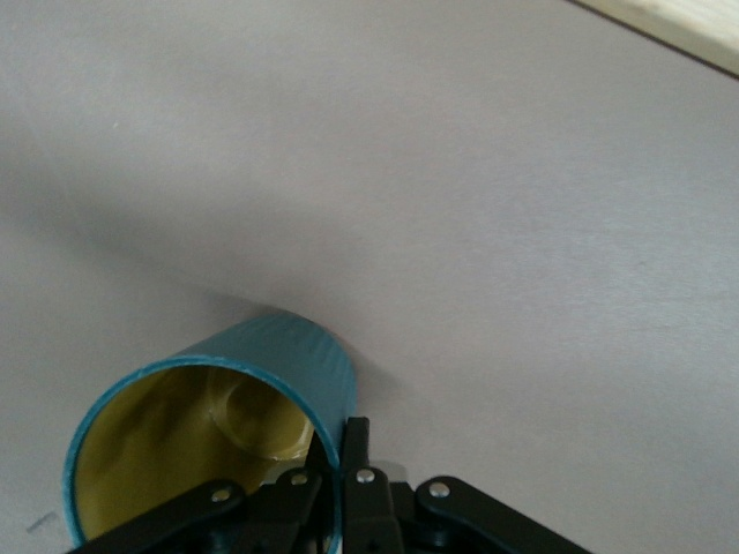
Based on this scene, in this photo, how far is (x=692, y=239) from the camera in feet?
0.67

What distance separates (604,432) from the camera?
8.47 inches

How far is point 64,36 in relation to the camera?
0.702ft

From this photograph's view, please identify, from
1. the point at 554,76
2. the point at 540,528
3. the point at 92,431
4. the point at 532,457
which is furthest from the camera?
the point at 532,457

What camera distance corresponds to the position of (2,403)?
0.23 meters

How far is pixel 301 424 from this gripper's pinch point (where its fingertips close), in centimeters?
5.5

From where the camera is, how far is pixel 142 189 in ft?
0.71

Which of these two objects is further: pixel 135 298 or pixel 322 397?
pixel 135 298

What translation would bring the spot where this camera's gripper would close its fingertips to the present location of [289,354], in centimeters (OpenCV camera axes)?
(-1.8, -3.3, -0.7)

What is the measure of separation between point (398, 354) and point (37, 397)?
19.1 centimetres

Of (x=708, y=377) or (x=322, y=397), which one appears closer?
(x=322, y=397)

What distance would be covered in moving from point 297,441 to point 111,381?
10.3cm

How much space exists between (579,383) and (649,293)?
0.176 feet

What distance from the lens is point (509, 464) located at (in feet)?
0.72

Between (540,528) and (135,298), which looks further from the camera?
(135,298)

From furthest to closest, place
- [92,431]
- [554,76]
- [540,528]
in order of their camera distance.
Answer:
[554,76] > [92,431] > [540,528]

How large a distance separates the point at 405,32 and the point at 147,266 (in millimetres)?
166

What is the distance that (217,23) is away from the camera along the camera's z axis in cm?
20.7

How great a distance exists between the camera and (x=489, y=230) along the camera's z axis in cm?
20.7

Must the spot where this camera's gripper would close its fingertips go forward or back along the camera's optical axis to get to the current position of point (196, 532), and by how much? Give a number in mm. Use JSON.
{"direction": "back", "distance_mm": 65}

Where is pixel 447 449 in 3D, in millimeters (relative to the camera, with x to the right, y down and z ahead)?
(37, 84, 220)

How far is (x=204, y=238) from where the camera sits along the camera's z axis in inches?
8.55

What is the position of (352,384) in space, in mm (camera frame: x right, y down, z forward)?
(-9, 49, 205)

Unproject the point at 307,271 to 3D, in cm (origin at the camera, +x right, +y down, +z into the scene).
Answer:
(-3.1, -0.3, 21.5)

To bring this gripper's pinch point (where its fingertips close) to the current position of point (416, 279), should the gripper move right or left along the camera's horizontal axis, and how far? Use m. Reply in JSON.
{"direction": "right", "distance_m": 0.031}

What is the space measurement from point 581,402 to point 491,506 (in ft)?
0.44

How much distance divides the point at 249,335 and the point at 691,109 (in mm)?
214
